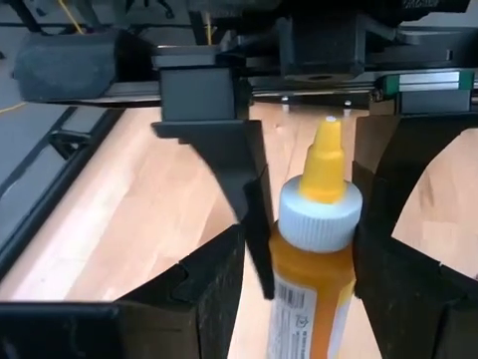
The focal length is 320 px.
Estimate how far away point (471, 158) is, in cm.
46.6
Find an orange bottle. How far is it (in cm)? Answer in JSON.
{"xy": [321, 198], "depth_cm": 10.2}
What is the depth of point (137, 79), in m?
0.10
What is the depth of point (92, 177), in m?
0.51
